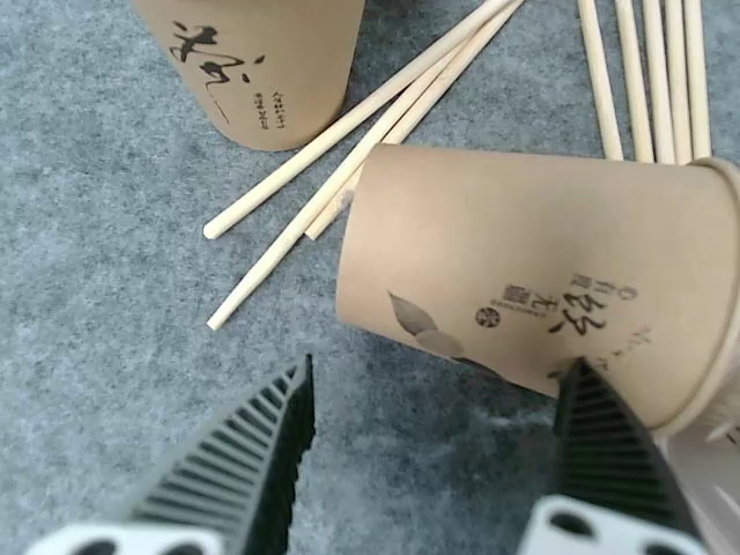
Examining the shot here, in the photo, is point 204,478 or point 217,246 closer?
point 204,478

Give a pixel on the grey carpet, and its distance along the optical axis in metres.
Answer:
(103, 289), 0.163 metres

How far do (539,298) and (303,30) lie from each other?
0.081 metres

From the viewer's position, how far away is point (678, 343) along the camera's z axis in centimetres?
10.2

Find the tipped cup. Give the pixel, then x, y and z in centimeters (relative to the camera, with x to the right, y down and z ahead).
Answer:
(533, 267), at (3.6, -0.1, 10.8)

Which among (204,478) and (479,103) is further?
(479,103)

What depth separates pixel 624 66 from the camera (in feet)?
0.634

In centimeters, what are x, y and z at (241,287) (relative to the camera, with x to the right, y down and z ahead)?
(-3.6, 0.5, 16.2)

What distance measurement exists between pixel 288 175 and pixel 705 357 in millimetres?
123

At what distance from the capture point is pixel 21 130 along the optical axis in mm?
172

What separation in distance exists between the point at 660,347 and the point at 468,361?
0.133 ft

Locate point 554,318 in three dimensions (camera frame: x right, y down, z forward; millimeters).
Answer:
(40, 10, 107)

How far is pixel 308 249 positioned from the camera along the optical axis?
6.64 inches

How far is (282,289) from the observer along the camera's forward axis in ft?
0.542

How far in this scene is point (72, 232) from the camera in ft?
0.544

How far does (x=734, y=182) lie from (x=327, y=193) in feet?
0.352

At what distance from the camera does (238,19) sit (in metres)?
0.113

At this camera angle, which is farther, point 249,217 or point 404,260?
point 249,217

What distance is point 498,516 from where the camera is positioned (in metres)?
0.154
